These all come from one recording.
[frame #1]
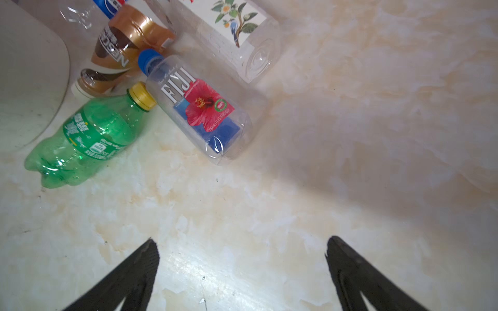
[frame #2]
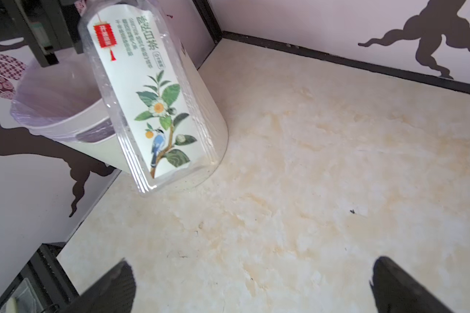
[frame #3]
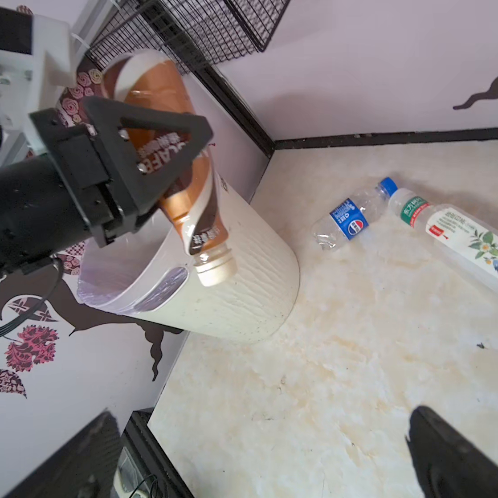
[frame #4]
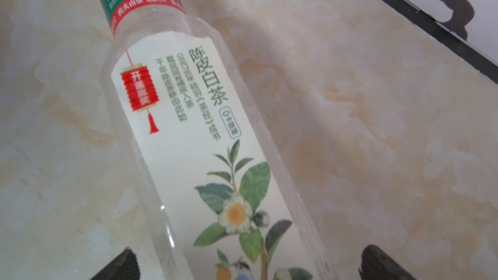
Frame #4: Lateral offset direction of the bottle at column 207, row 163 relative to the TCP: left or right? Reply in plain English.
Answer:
To center on the bottle at column 207, row 163, the arm must translate left.
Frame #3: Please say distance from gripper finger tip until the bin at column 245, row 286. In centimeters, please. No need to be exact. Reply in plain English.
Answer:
The distance from the fingertips to the bin at column 245, row 286 is 36 centimeters.
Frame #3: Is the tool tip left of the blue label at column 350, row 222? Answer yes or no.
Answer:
Yes.
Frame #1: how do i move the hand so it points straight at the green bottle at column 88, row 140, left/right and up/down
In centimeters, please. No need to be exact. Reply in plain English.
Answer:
To point right at the green bottle at column 88, row 140, I need to shift 17 centimeters to the left and 1 centimeter up.
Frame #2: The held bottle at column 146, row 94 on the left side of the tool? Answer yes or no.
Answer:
Yes.
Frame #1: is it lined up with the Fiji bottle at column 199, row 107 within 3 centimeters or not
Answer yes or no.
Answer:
No.
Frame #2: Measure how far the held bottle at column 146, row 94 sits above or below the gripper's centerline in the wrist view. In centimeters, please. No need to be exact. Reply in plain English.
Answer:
Relative to where the jaws point in the wrist view, the held bottle at column 146, row 94 is 3 centimeters up.
